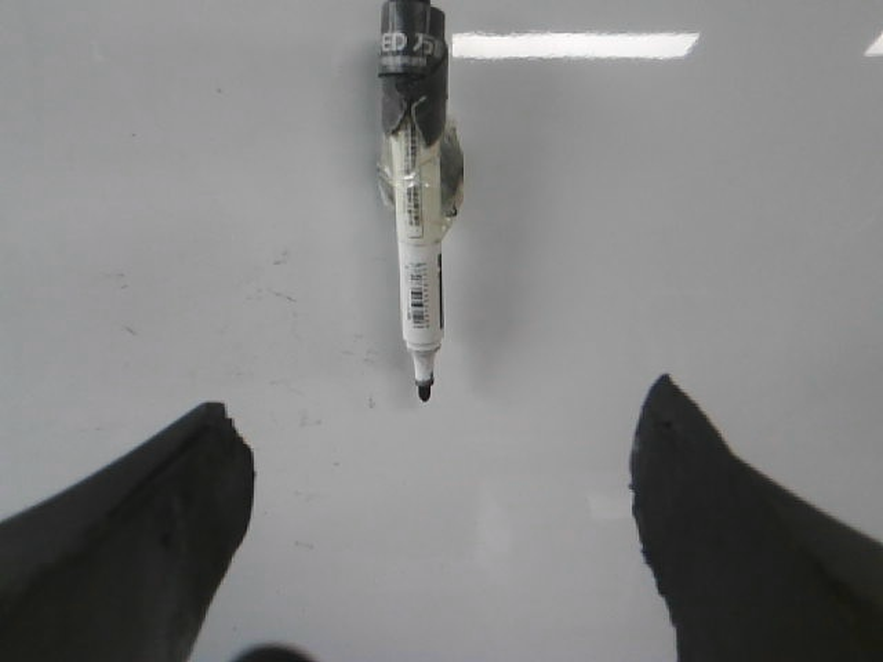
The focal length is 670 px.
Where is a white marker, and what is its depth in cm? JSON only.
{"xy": [421, 264], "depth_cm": 22.3}
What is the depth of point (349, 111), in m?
0.23
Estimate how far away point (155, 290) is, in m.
0.25
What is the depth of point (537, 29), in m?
0.23
